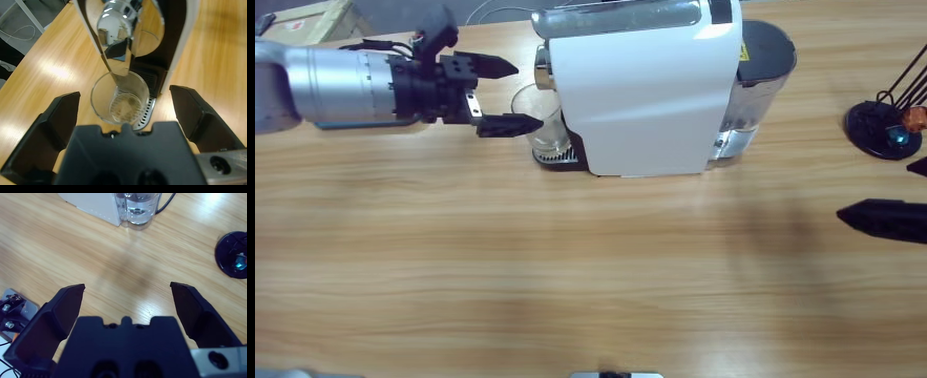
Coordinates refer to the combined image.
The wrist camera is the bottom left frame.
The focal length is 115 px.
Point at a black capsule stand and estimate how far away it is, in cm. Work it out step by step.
Pixel: (233, 255)
Edge pixels: (230, 232), (230, 277)
Apparent span = 277 - 232 = 45 px
True span ≈ 10.1 cm
Depth = focal length * true span / apparent span = 115 * 10.1 / 45 = 25.8 cm
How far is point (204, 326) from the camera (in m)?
0.076
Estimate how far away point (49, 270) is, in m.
0.292
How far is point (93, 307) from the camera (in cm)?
27.9
